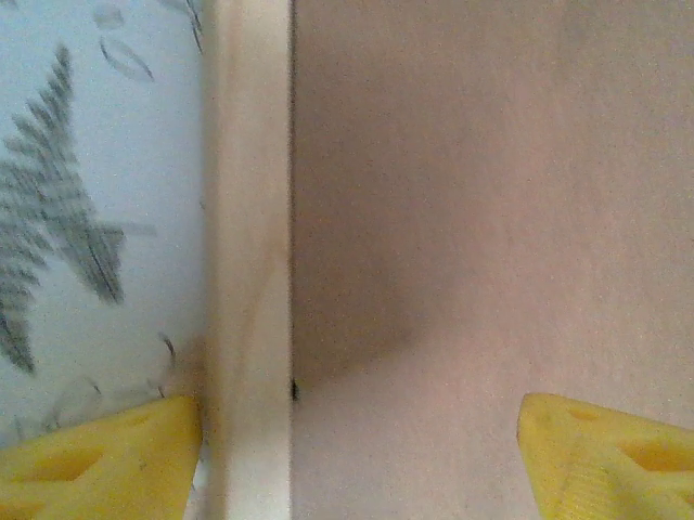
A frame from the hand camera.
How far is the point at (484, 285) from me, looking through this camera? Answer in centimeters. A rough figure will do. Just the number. 14
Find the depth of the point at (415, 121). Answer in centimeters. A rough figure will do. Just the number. 12
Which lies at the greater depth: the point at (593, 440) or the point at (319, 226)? point at (319, 226)
